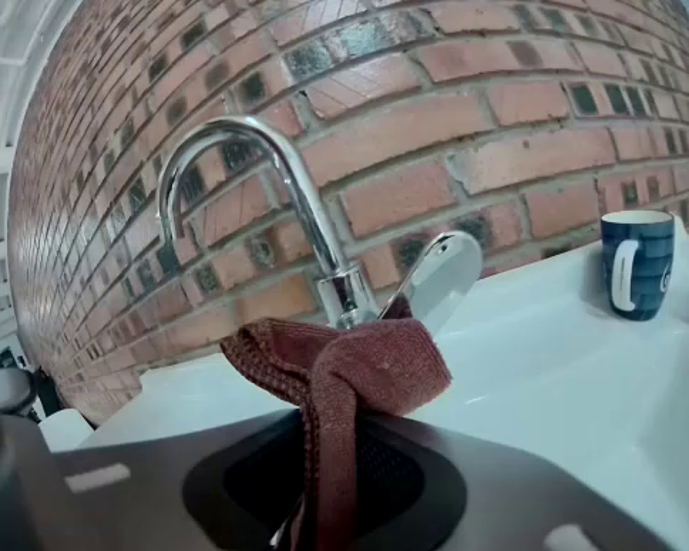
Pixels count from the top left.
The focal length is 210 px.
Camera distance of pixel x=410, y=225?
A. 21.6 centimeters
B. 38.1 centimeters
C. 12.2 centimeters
A.
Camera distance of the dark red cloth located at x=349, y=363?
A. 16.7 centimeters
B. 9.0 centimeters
B.
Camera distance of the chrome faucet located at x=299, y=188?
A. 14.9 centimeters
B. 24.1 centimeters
A.
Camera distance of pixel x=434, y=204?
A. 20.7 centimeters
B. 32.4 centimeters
A.
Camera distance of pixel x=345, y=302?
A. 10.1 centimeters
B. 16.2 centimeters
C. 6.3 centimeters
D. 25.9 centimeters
B.
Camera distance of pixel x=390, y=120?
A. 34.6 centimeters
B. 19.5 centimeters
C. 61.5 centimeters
B.
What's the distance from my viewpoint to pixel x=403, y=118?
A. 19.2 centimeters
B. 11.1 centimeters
A.
